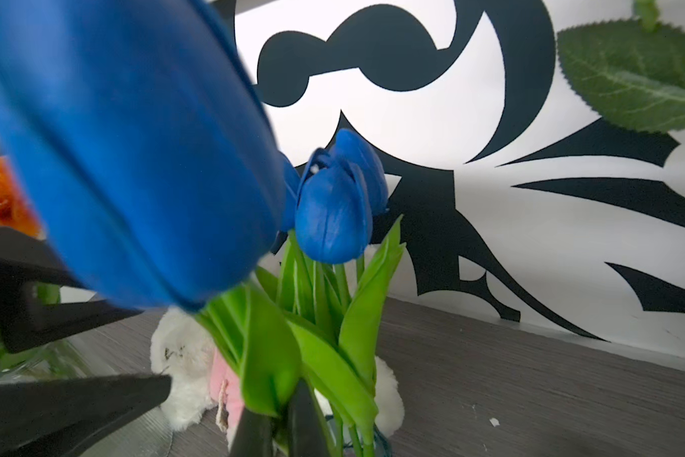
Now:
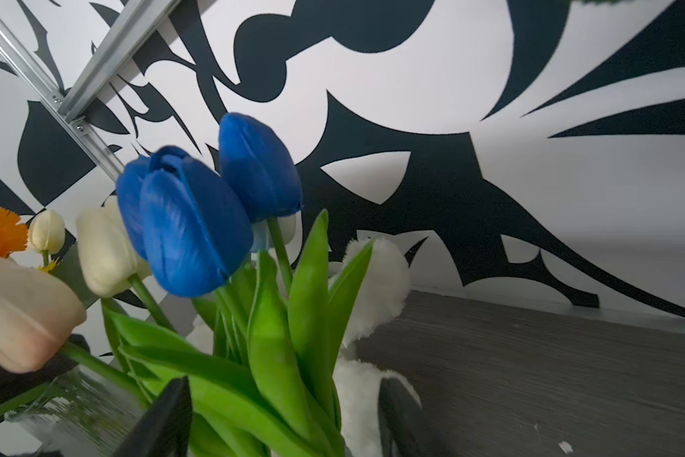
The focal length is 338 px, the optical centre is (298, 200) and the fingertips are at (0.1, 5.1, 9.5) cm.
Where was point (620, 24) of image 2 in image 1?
[576, 117]
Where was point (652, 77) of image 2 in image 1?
[588, 158]
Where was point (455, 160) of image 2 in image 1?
[437, 191]
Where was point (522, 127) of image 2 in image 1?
[494, 174]
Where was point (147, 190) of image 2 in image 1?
[326, 180]
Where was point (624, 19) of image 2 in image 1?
[579, 114]
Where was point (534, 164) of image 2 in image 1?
[497, 204]
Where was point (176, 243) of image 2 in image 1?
[340, 223]
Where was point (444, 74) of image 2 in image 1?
[445, 121]
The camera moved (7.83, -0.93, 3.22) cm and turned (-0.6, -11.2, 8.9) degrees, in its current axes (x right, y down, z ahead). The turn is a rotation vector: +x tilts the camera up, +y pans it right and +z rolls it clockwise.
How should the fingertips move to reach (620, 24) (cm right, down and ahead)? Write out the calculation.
Match in image 1: (576, 117)
Lens distortion: small
With the camera's turn undone = (576, 117) rotated by (0.6, 11.2, -8.9) degrees = (689, 38)
Shift in x = 689 - 620 = 69 px
Pixels from centre = 689 - 298 = 391 px
Depth = (focal length · move right - pixels from centre · move ahead) / shift = (338 · 7.83 - 391 · 3.22) / 69 = (2646.54 - 1259.02) / 69 = 1387.52 / 69 = 20.1 cm
Right of the camera ≈ 19.3 cm
Down from the camera ≈ -9.7 cm
Offset = (right, down, depth) - fingertips = (19.3, -9.7, 20.1) - (0.1, 5.1, 9.5) = (19.2, -14.8, 10.6) cm
Between the fingers? no
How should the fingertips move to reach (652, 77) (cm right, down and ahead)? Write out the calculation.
Match in image 1: (588, 158)
Lens distortion: small
With the camera's turn undone = (588, 158) rotated by (0.6, 11.2, -8.9) degrees = (715, 84)
Shift in x = 715 - 652 = 63 px
Pixels from centre = 715 - 298 = 417 px
Depth = (focal length · move right - pixels from centre · move ahead) / shift = (338 · 7.83 - 417 · 3.22) / 63 = (2646.54 - 1342.74) / 63 = 1303.8 / 63 = 20.7 cm
Right of the camera ≈ 21.8 cm
Down from the camera ≈ -7.1 cm
Offset = (right, down, depth) - fingertips = (21.8, -7.1, 20.7) - (0.1, 5.1, 9.5) = (21.7, -12.2, 11.2) cm
Between the fingers? no
